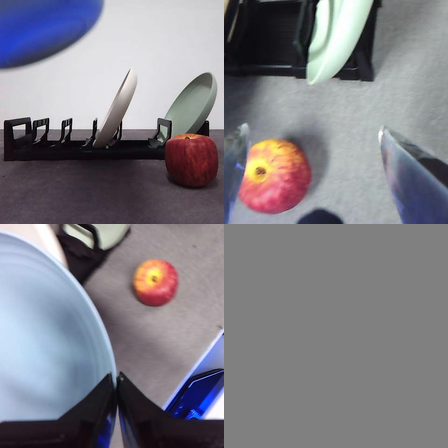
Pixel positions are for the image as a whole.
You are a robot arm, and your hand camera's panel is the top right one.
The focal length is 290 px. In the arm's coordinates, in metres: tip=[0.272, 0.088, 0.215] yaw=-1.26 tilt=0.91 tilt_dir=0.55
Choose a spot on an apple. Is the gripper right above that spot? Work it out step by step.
Apple: at (276, 174)
Going straight down, the gripper lands at: (373, 201)
Error right in the image ≈ -0.081 m
Error up in the image ≈ 0.018 m
Image right, in the arm's axes = (cos(yaw), sin(yaw)) = (cos(-1.26), sin(-1.26)) = (0.306, -0.952)
Image up, in the arm's axes = (-sin(yaw), cos(yaw)) = (0.952, 0.306)
Move = error right * image right + error up * image up = -0.081 * (0.306, -0.952) + 0.018 * (0.952, 0.306) = (-0.008, 0.083) m
Target = tip + move = (0.272, 0.088) + (-0.008, 0.083) = (0.264, 0.171) m
Length of the move = sqrt((-0.008)^2 + 0.083^2) = 0.083 m
Lined up (within 0.02 m)? 0.083 >= 0.02, so no
